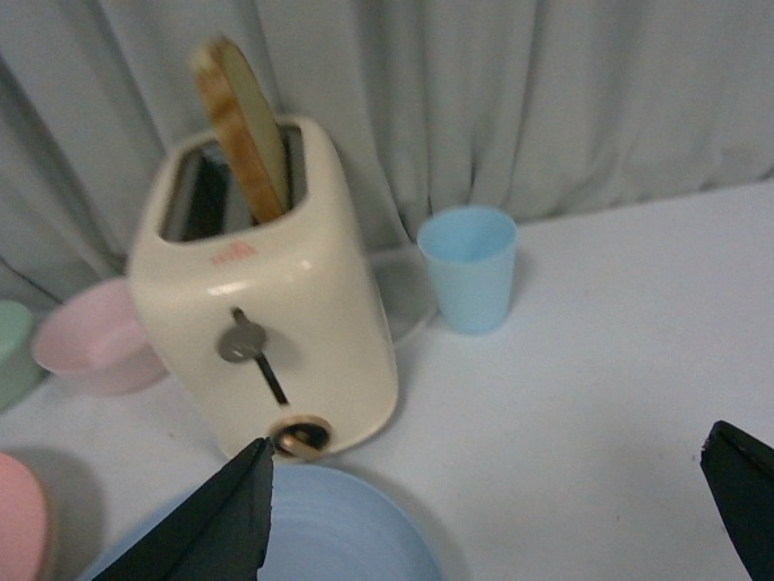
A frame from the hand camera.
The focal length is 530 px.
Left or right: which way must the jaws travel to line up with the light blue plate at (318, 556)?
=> My answer: left.
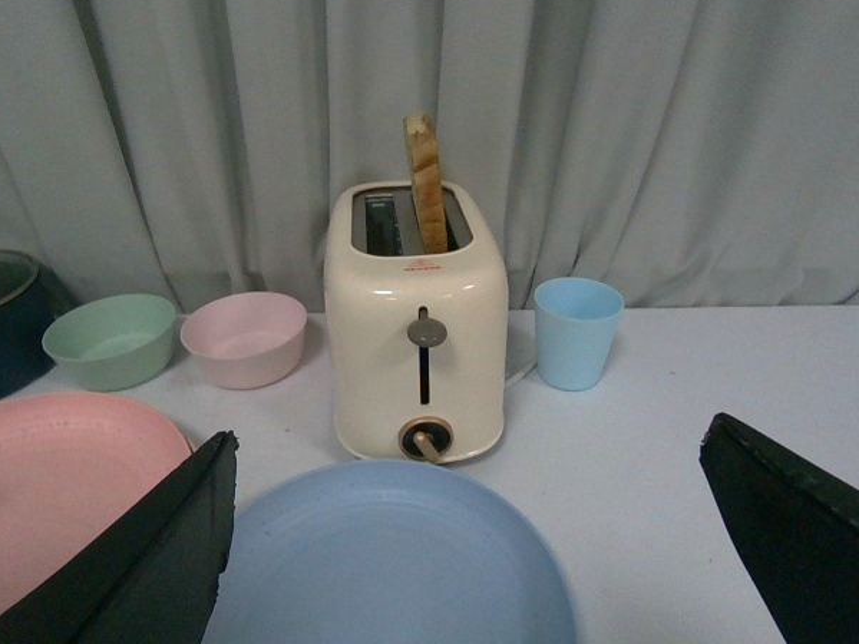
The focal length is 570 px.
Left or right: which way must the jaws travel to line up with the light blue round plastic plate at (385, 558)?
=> My answer: left.
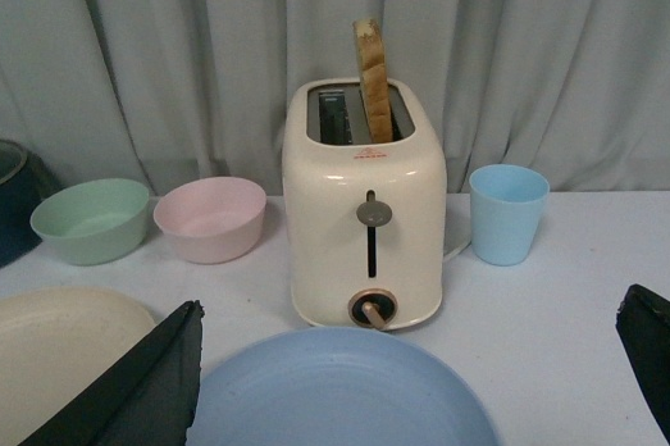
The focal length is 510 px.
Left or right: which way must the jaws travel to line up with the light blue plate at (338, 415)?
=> My answer: left.
